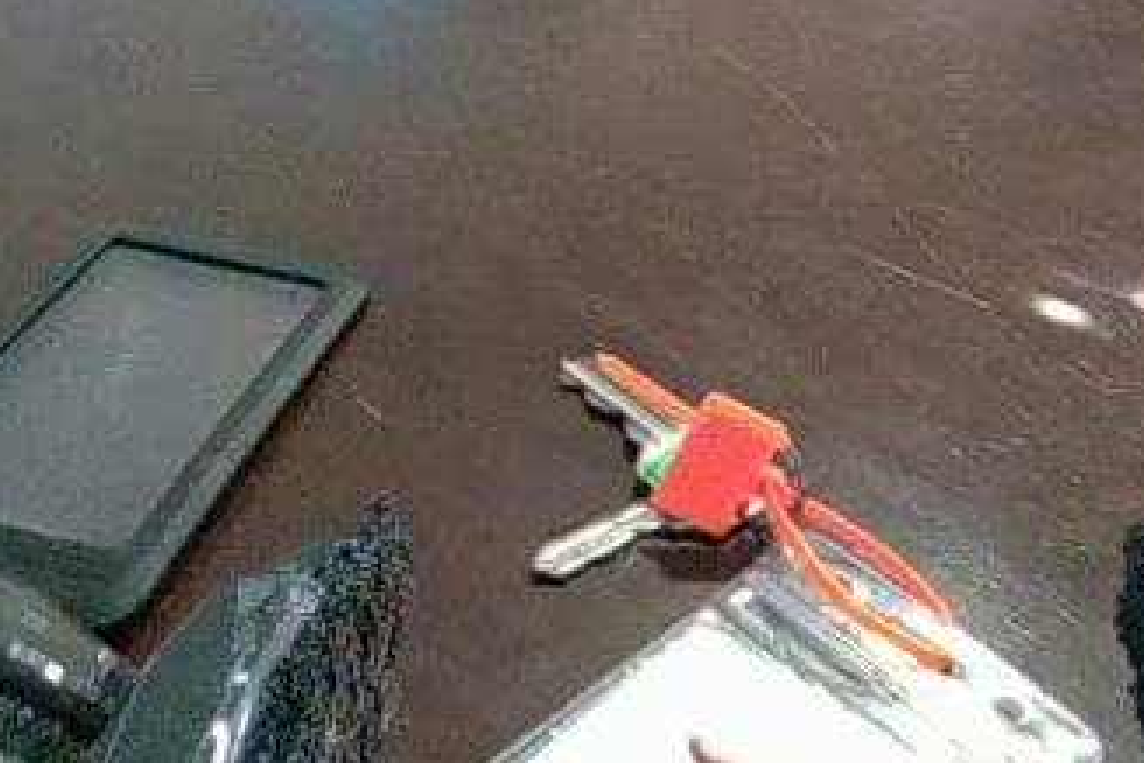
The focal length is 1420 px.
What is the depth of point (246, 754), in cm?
8.0
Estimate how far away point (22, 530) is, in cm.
24.1
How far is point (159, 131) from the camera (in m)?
0.355
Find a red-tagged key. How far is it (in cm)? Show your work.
Location: (711, 484)
Opposite edges: (690, 524), (752, 407)
Size in the image = sqrt((752 - 690)^2 + (524 - 407)^2) = 132 px
Real size: about 2.4 cm
Depth = focal length * real size / size in the image = 1420 * 2.4 / 132 = 25.8 cm
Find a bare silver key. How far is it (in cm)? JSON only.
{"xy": [603, 537], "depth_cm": 25.2}
